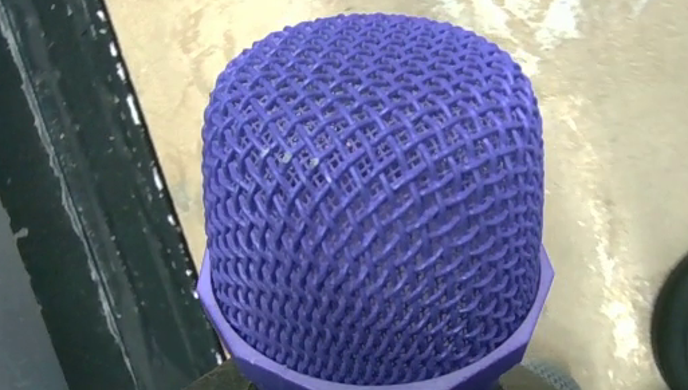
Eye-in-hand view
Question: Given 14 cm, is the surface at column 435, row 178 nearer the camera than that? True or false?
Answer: True

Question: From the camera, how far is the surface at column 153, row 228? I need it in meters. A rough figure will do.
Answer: 0.36 m or so.

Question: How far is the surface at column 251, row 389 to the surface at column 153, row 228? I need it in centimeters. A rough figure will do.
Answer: Roughly 28 cm in a straight line.

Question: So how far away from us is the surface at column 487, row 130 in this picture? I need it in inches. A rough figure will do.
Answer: I'd estimate 3 in.

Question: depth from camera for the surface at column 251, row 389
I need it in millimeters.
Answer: It's about 94 mm away.

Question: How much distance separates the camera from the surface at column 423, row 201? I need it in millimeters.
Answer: Close to 67 mm.

